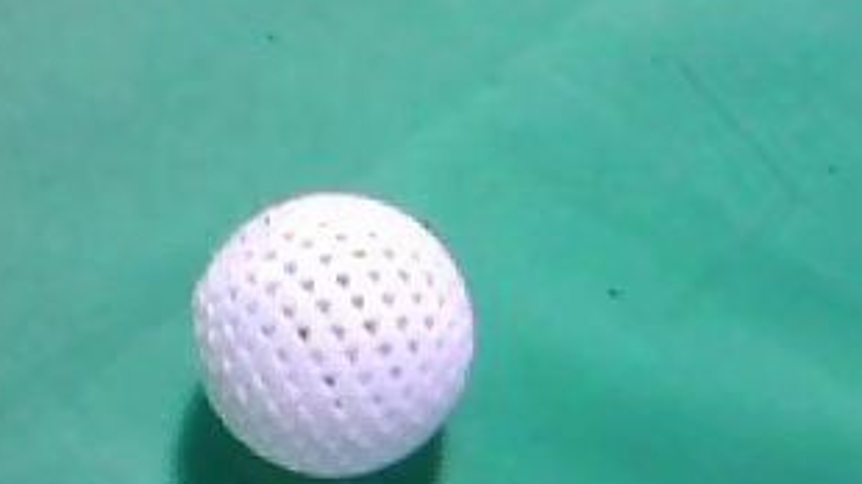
> is the white dimpled ball thinner than 80 millimetres across
Write 1 for yes and 0 for no.
1
> Depth reading at the white dimpled ball in millimetres? A rough figure will do. Write numbers in words.
One hundred seventy-five millimetres.
